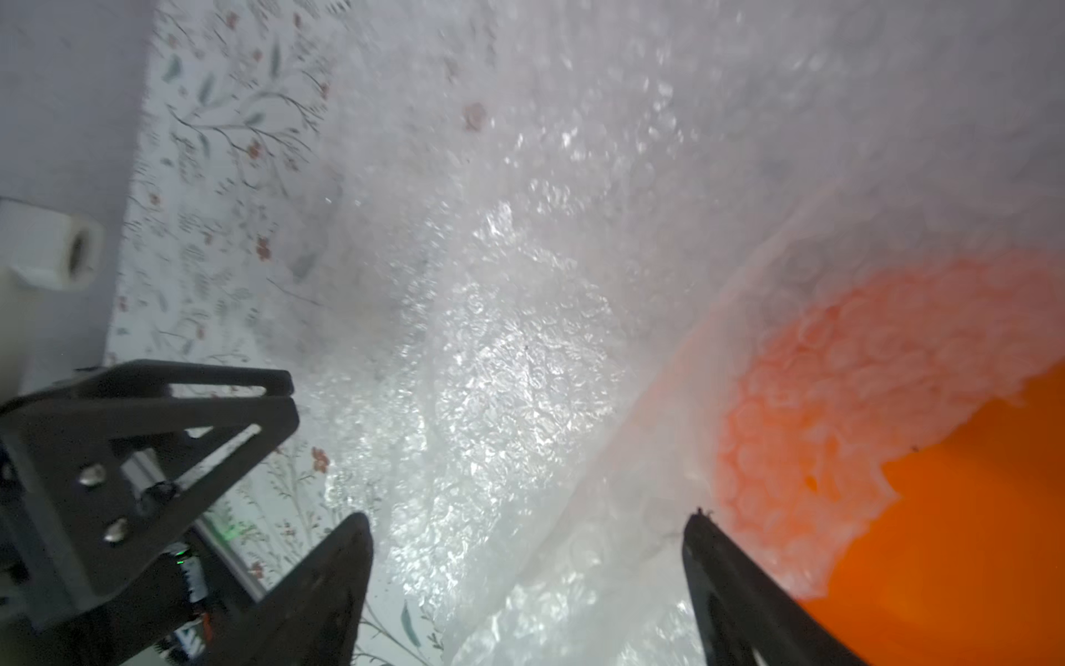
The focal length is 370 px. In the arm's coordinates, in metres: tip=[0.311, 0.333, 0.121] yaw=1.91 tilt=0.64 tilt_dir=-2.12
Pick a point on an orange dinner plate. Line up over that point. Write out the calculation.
Orange dinner plate: pixel (951, 548)
Where the gripper would land: (616, 439)
Error right in the image ≈ 0.123 m
Error up in the image ≈ -0.024 m
Image right, in the arm's axes = (cos(yaw), sin(yaw)) = (cos(1.91), sin(1.91)) = (-0.333, 0.943)
Image up, in the arm's axes = (-sin(yaw), cos(yaw)) = (-0.943, -0.333)
Move = error right × image right + error up × image up = 0.123 × (-0.333, 0.943) + (-0.024) × (-0.943, -0.333) = (-0.018, 0.124) m
Goal = tip + move = (0.311, 0.333) + (-0.018, 0.124) = (0.293, 0.457) m
Length of the move = √((-0.018)² + 0.124²) = 0.125 m
Lined up already (within 0.02 m)? 0.125 ≥ 0.02, so no
